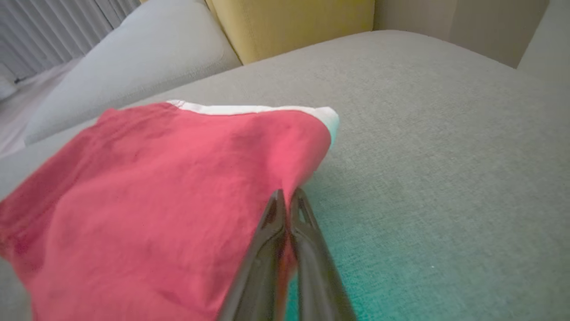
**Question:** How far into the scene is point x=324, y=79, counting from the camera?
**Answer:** ~25.8 centimetres

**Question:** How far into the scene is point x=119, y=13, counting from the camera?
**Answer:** ~267.9 centimetres

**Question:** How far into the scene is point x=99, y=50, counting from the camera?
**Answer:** ~75.5 centimetres

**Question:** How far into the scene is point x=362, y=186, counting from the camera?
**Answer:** ~15.2 centimetres

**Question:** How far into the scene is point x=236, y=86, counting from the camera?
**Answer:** ~28.6 centimetres

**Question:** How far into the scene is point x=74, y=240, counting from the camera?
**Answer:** ~11.2 centimetres

